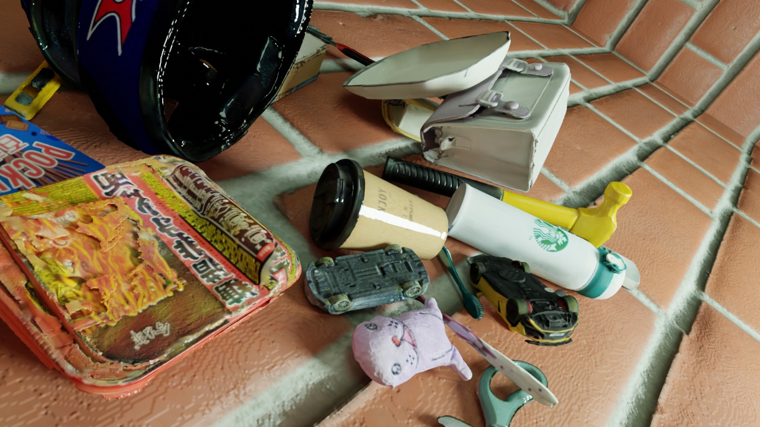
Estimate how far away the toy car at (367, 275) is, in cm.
51.0
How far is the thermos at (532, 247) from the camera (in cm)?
66.0
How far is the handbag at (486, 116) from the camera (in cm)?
69.0
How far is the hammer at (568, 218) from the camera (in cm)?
69.2
